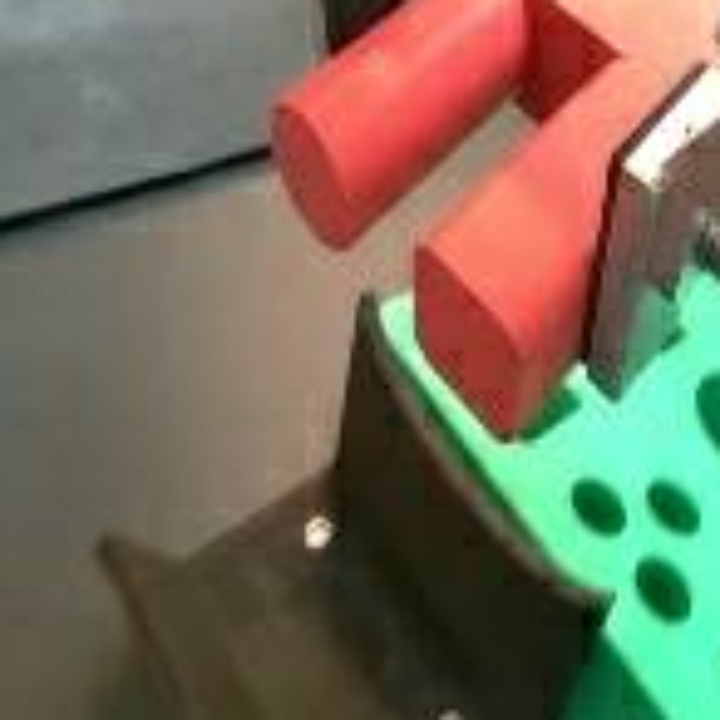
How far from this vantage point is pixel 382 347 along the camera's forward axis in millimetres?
282

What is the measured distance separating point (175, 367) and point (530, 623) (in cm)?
18.3

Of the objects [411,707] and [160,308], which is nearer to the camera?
[411,707]

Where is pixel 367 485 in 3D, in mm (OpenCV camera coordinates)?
(3, 38, 309)

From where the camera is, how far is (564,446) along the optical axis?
0.948 feet

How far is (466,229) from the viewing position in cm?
12.3

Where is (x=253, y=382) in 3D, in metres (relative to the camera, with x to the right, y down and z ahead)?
(-0.047, 0.007, 0.353)

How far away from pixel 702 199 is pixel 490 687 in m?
0.200

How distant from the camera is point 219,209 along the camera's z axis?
16.53 inches

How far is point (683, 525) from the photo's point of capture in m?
0.288

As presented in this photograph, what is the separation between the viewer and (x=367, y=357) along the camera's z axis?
286 mm

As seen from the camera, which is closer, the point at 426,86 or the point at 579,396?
the point at 426,86

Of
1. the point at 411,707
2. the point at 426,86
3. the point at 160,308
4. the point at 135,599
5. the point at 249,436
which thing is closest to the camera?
the point at 426,86

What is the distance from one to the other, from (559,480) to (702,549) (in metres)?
0.056

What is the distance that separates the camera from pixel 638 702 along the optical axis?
0.239 m

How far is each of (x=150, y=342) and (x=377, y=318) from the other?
0.406ft

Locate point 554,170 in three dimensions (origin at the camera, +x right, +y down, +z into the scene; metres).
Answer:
(0.033, -0.024, 0.127)

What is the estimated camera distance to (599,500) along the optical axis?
285 mm

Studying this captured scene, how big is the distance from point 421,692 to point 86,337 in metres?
0.189

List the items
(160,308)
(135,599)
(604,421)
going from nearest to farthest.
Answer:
(135,599) < (604,421) < (160,308)

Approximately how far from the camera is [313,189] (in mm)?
146

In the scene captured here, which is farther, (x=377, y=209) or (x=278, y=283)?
(x=278, y=283)

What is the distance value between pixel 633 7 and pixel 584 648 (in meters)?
0.148
